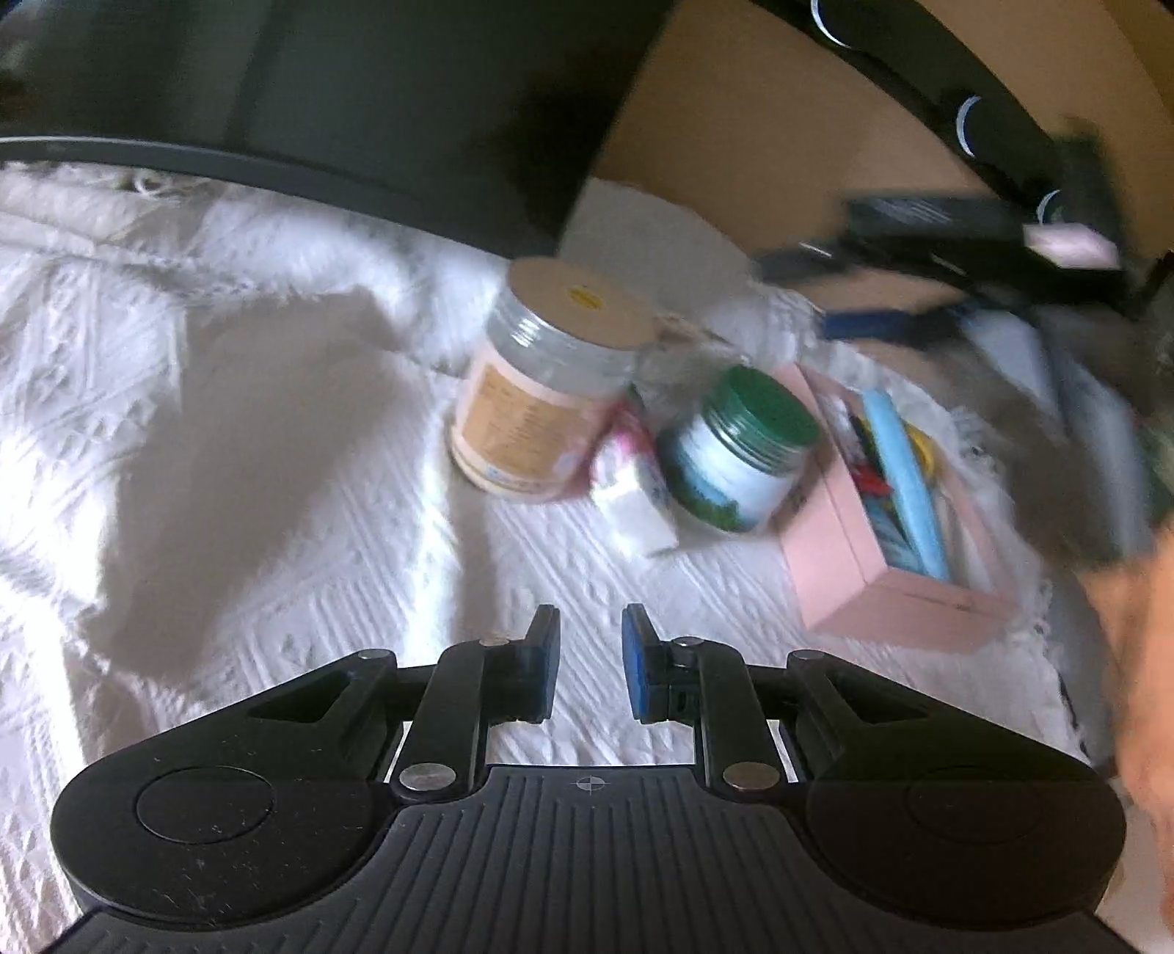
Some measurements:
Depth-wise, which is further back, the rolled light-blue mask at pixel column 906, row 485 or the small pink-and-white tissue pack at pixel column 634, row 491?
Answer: rolled light-blue mask
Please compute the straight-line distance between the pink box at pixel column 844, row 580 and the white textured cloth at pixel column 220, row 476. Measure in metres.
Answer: 0.312
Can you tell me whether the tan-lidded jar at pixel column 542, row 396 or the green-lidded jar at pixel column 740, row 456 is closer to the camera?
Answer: tan-lidded jar
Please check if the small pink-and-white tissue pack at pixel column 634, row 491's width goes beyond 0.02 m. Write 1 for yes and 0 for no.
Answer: 1
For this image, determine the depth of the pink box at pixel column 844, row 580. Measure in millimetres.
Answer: 280
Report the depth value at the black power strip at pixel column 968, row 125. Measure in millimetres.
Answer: 281
